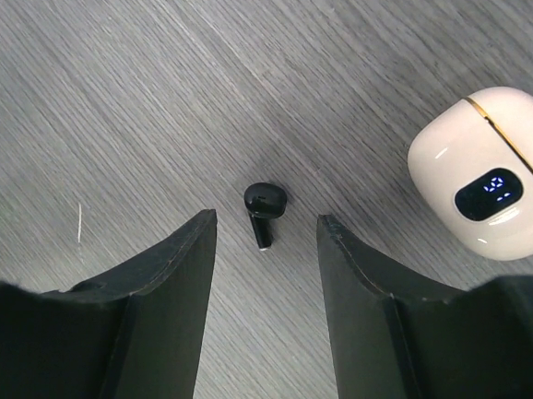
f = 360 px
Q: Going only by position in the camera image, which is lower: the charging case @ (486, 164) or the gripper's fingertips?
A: The gripper's fingertips
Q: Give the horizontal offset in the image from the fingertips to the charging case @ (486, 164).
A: Right 0.067 m
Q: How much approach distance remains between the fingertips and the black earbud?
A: 0.006 m
